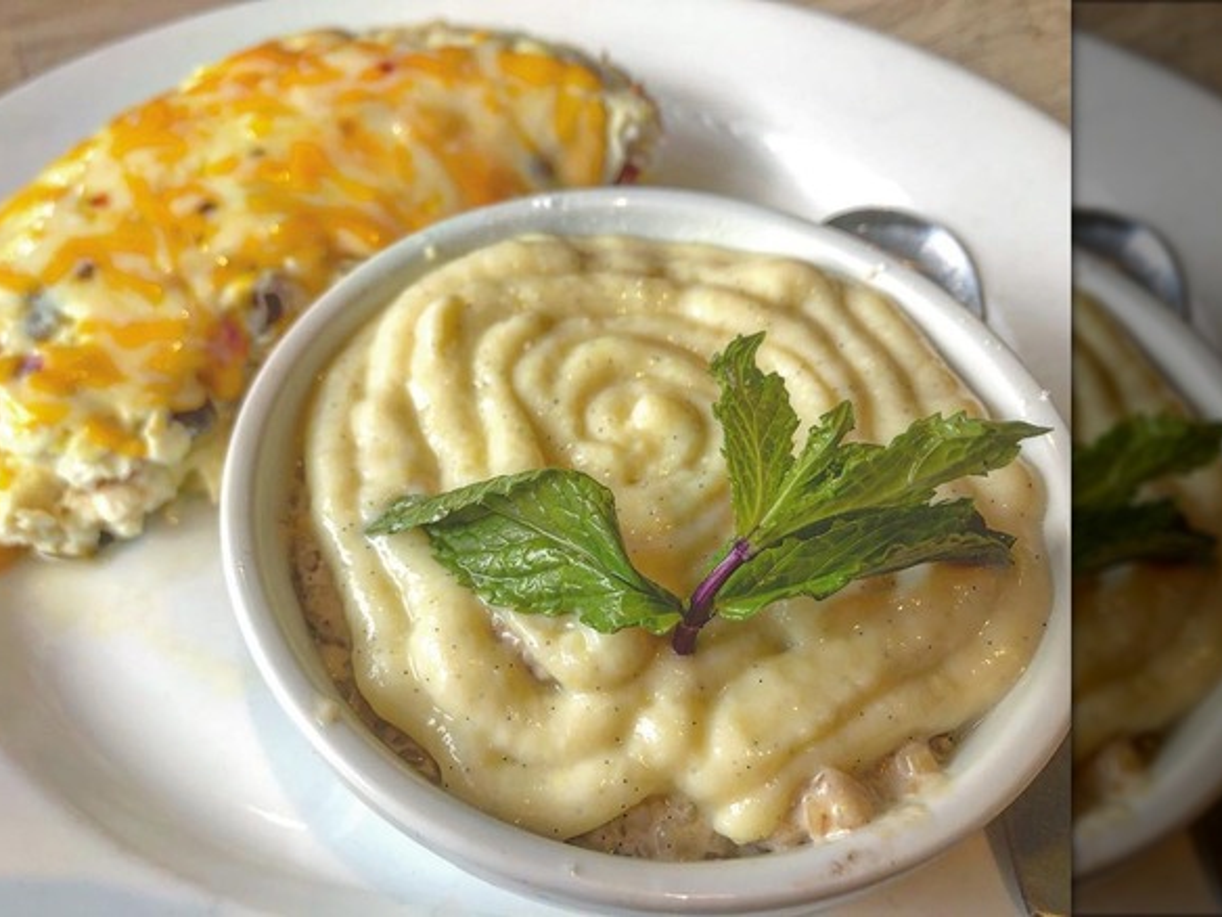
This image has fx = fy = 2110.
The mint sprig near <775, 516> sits 27.4 centimeters from the camera.
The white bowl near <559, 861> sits 27.7 centimeters from the camera.
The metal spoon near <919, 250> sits 35.4 centimeters from the camera.
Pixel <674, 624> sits 28.3 centimeters from the camera.
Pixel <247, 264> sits 34.7 centimeters from the camera.
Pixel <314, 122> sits 35.4 centimeters from the camera.
